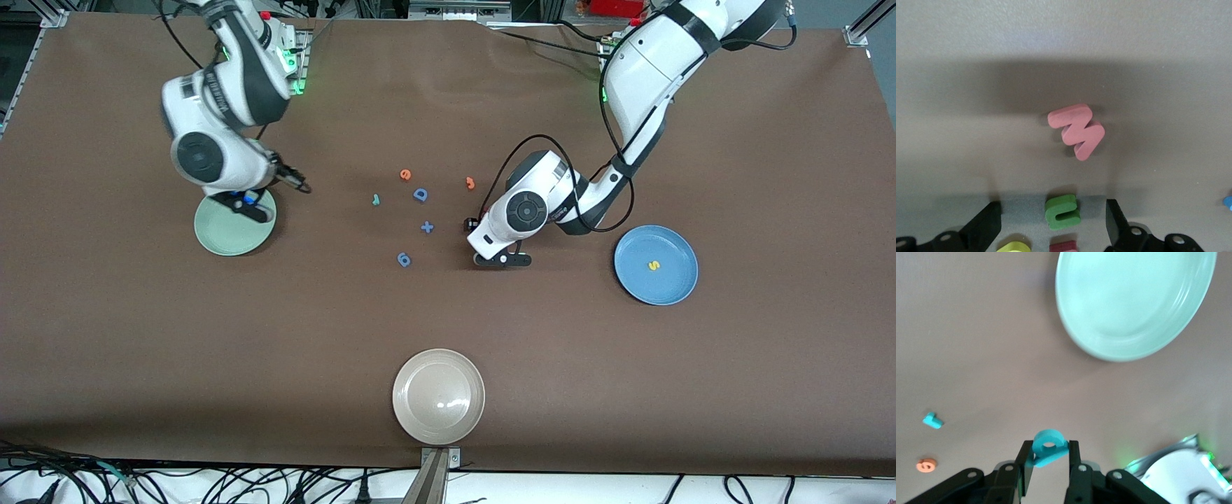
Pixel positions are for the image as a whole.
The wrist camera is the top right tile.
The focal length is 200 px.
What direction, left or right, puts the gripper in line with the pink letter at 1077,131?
right
